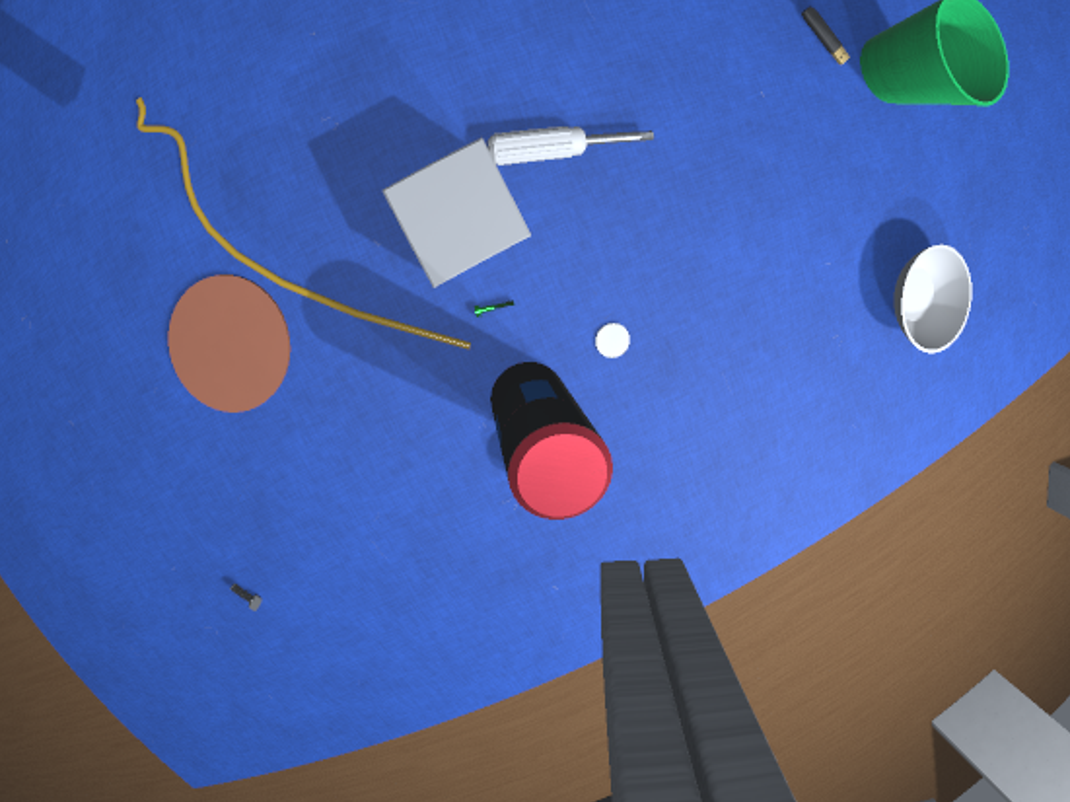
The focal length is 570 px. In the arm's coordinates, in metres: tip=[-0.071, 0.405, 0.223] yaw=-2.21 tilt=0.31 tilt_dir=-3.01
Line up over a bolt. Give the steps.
Bolt: pixel (491, 308)
Going straight down, the gripper lands at: (504, 332)
Error right in the picture ≈ -0.009 m
Error up in the picture ≈ 0.018 m
Picture right, in the arm's axes = (cos(yaw), sin(yaw)) = (cos(-2.21), sin(-2.21)) = (-0.597, -0.803)
Picture up, in the arm's axes = (-sin(yaw), cos(yaw)) = (0.803, -0.597)
Move = error right × picture right + error up × picture up = -0.009 × (-0.597, -0.803) + 0.018 × (0.803, -0.597) = (0.020, -0.004) m
New position = tip + move = (-0.071, 0.405) + (0.020, -0.004) = (-0.051, 0.401) m
Distance to move = √(0.020² + (-0.004)²) = 0.02040 m
Lined up before moving (within 0.02 m)? 0.02040 ≥ 0.02, so no
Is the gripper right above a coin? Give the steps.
Coin: pixel (611, 339)
Going straight down, the gripper lands at: (504, 332)
Error right in the picture ≈ 0.076 m
Error up in the picture ≈ -0.010 m
Picture right, in the arm's axes = (cos(yaw), sin(yaw)) = (cos(-2.21), sin(-2.21)) = (-0.597, -0.803)
Picture up, in the arm's axes = (-sin(yaw), cos(yaw)) = (0.803, -0.597)
Move = error right × picture right + error up × picture up = 0.076 × (-0.597, -0.803) + (-0.010) × (0.803, -0.597) = (-0.053, -0.055) m
New position = tip + move = (-0.071, 0.405) + (-0.053, -0.055) = (-0.124, 0.350) m
Distance to move = √((-0.053)² + (-0.055)²) = 0.076 m
Lined up (within 0.02 m)? 0.076 ≥ 0.02, so no
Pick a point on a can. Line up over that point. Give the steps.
Can: pixel (547, 444)
Going straight down, the gripper lands at: (504, 332)
Error right in the picture ≈ 0.007 m
Error up in the picture ≈ -0.030 m
Picture right, in the arm's axes = (cos(yaw), sin(yaw)) = (cos(-2.21), sin(-2.21)) = (-0.597, -0.803)
Picture up, in the arm's axes = (-sin(yaw), cos(yaw)) = (0.803, -0.597)
Move = error right × picture right + error up × picture up = 0.007 × (-0.597, -0.803) + (-0.030) × (0.803, -0.597) = (-0.028, 0.012) m
New position = tip + move = (-0.071, 0.405) + (-0.028, 0.012) = (-0.099, 0.417) m
Distance to move = √((-0.028)² + 0.012²) = 0.030 m
Lined up before moving (within 0.02 m)? 0.030 ≥ 0.02, so no
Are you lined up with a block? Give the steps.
Block: pixel (456, 213)
Going straight down, the gripper lands at: (504, 332)
Error right in the picture ≈ -0.030 m
Error up in the picture ≈ 0.081 m
Picture right, in the arm's axes = (cos(yaw), sin(yaw)) = (cos(-2.21), sin(-2.21)) = (-0.597, -0.803)
Picture up, in the arm's axes = (-sin(yaw), cos(yaw)) = (0.803, -0.597)
Move = error right × picture right + error up × picture up = -0.030 × (-0.597, -0.803) + 0.081 × (0.803, -0.597) = (0.083, -0.024) m
New position = tip + move = (-0.071, 0.405) + (0.083, -0.024) = (0.012, 0.381) m
Distance to move = √(0.083² + (-0.024)²) = 0.086 m
Lined up (within 0.02 m)? 0.086 ≥ 0.02, so no
